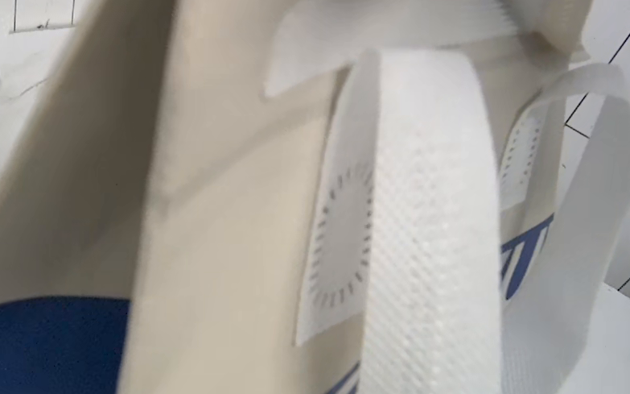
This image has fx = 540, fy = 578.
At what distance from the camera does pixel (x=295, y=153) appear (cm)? 8.3
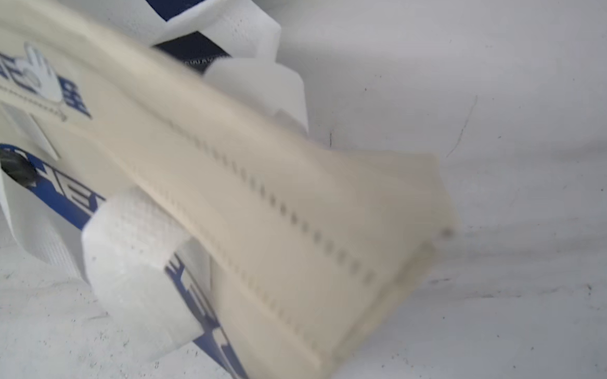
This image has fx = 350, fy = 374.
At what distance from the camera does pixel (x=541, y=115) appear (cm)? 34.8
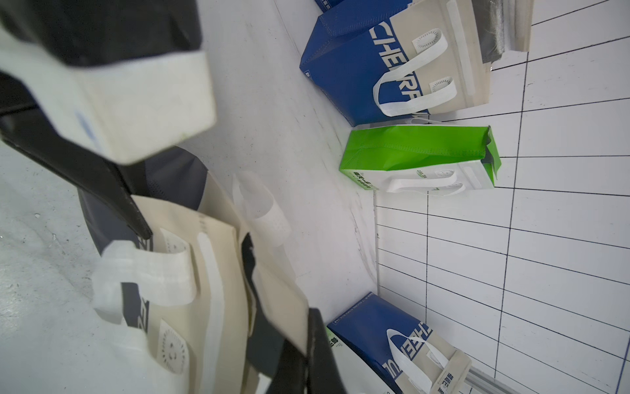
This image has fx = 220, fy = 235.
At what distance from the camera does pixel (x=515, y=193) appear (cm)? 43.9
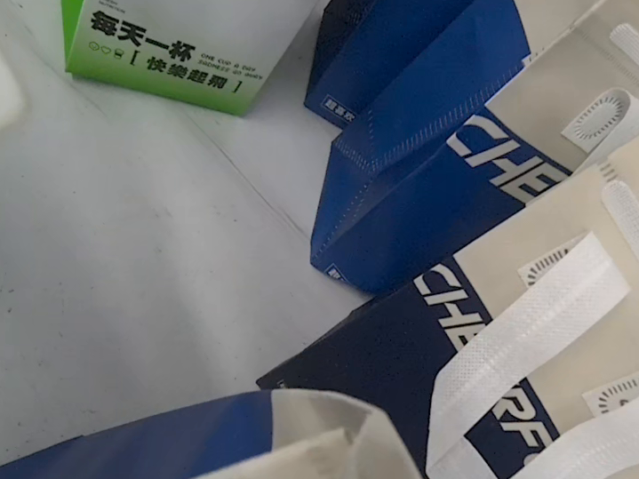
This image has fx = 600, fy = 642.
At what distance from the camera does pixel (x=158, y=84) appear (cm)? 43.1
